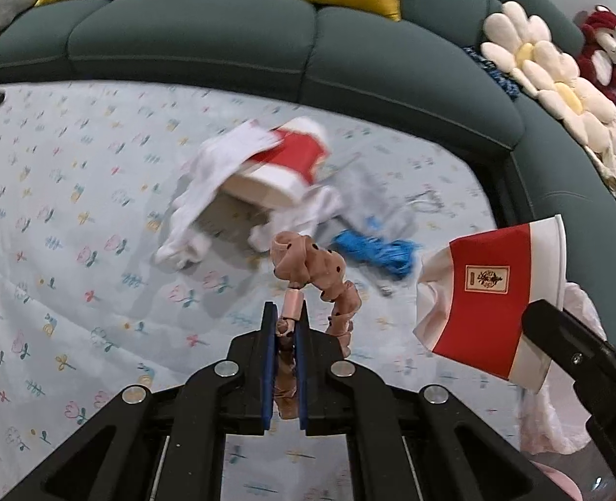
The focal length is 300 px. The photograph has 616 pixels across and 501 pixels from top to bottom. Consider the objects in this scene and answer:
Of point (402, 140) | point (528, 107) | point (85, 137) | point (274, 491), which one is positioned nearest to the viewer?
point (274, 491)

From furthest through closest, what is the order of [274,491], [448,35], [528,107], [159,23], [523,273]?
[448,35] > [528,107] > [159,23] > [274,491] > [523,273]

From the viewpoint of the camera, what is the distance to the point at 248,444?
0.614ft

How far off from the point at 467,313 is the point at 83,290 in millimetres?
280

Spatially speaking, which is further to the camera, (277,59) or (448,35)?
(448,35)

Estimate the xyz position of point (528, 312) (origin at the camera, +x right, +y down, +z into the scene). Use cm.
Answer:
(10.4, 3.1, 11.3)

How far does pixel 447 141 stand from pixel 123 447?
94.8 cm

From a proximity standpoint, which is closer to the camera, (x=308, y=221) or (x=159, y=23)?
(x=308, y=221)

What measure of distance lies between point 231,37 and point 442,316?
0.734 m

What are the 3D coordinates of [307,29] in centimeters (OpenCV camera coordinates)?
(0.8, -57.0, 63.5)

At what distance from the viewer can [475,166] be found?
3.399ft

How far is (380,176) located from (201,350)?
0.266m

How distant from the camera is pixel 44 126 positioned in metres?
0.258

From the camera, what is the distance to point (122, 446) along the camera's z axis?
47 millimetres

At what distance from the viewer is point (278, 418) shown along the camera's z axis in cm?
20.3

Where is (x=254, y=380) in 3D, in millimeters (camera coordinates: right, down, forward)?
(-14, 37, 79)

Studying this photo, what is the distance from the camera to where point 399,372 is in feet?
0.792

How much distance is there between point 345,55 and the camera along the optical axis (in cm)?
62.6

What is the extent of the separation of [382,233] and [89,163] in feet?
1.046

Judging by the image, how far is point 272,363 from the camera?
0.087 metres

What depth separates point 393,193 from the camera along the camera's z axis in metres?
0.336

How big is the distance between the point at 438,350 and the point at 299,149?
0.616 ft

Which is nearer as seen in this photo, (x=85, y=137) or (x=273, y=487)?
(x=273, y=487)
